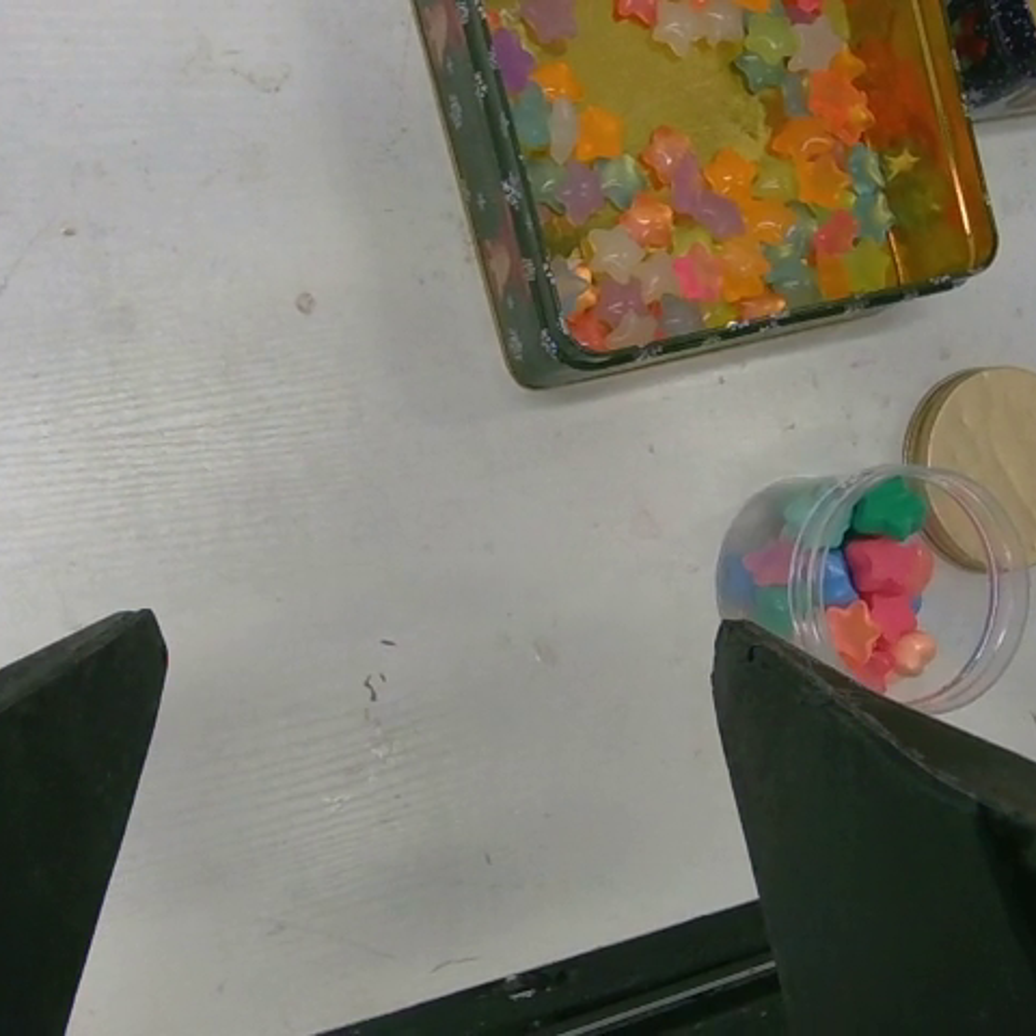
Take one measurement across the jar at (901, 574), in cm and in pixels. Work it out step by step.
True size ~ 10.2 cm
Endpoints: (750, 503), (1021, 631)
Apparent size = sqrt((1021 - 750)**2 + (631 - 503)**2) = 300 px
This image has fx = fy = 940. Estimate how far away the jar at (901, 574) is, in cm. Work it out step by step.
Depth = focal length * true size / apparent size = 940 * 10.2 / 300 = 32.0 cm
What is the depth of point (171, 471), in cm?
29.8
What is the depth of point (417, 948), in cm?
31.3
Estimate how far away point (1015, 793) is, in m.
0.079
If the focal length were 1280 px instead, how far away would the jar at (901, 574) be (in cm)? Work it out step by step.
Depth = focal length * true size / apparent size = 1280 * 10.2 / 300 = 43.5 cm
